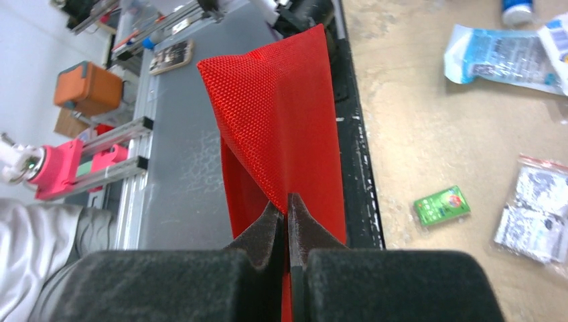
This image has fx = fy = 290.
How much is the distance from pixel (552, 106) to pixel (530, 64) in centimetres?

6.0 cm.

Depth estimate for pixel (80, 173), please. Give it in centimetres.

79.9 cm.

Pixel (107, 153) is how far from the camera in centimetres?

76.9 cm.

In this picture, how far from the camera is pixel (530, 64) in centimetres?

36.4 cm.

Could you estimate how far pixel (552, 106) is from the camera in centimetres?

35.2 cm.

